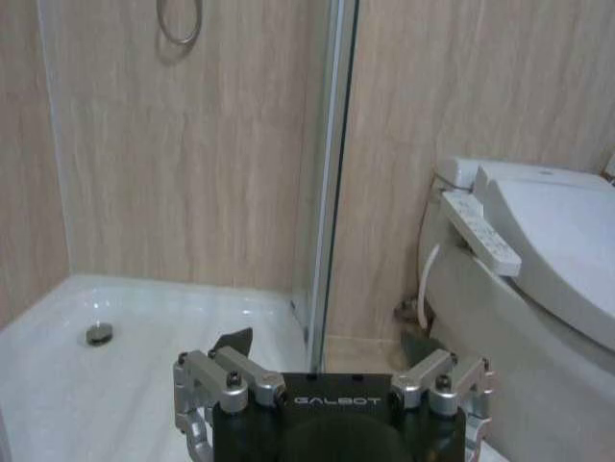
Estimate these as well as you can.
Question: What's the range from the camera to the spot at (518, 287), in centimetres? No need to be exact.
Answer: approximately 72 cm

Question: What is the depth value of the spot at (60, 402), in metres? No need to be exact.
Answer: approximately 0.77 m

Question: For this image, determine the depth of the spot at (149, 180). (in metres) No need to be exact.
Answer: approximately 1.04 m

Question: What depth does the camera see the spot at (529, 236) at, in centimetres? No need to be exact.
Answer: approximately 70 cm

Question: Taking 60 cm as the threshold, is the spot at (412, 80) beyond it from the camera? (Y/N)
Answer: Y

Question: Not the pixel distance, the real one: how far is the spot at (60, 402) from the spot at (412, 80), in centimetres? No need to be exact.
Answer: approximately 122 cm

